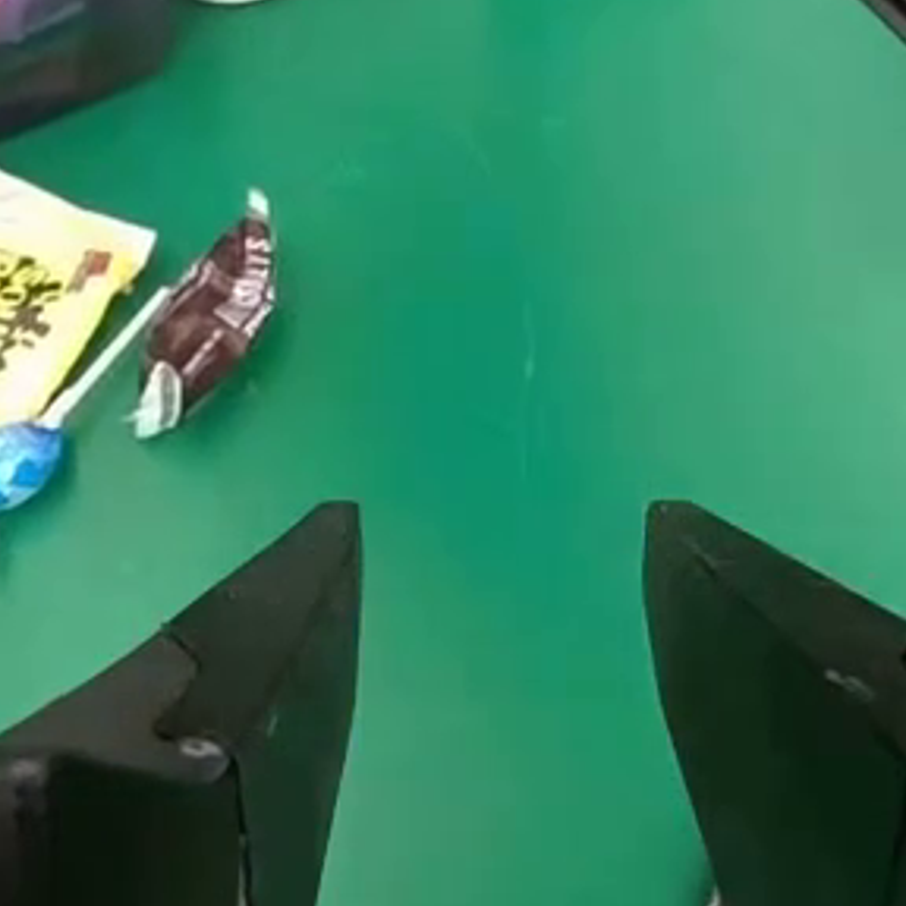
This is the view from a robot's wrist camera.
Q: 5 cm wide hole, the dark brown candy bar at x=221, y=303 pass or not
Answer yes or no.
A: Yes.
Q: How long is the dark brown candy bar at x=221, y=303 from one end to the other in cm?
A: 6.4 cm.
